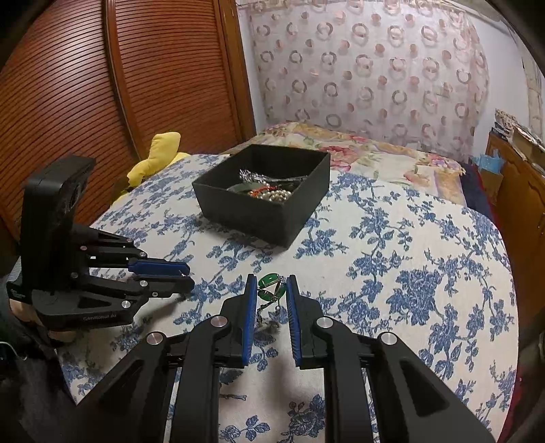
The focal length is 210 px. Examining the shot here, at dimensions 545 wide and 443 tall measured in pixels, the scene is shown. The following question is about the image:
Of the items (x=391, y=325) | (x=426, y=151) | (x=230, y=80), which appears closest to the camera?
(x=391, y=325)

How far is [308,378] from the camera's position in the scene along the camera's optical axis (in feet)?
0.395

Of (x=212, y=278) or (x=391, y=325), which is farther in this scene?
(x=212, y=278)

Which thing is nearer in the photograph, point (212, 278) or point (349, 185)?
point (212, 278)

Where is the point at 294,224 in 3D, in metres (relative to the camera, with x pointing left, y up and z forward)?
(-0.024, 0.005, 0.213)

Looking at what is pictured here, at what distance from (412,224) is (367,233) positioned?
0.066 metres

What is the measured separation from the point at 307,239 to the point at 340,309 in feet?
0.285

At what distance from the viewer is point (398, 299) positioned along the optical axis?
153mm

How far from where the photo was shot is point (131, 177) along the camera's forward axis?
0.546 meters

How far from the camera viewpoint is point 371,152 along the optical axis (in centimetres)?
102.2

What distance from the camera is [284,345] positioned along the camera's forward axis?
143 millimetres

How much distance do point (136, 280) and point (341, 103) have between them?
2080 mm

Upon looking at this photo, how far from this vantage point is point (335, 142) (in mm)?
1155

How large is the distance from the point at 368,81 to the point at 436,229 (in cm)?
186.4

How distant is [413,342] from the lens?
121 mm

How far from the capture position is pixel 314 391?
0.368 ft

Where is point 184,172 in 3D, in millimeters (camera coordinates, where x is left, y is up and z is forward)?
(186, 123, 412)

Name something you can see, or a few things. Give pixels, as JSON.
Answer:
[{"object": "green-stone bracelet", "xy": [271, 290]}]
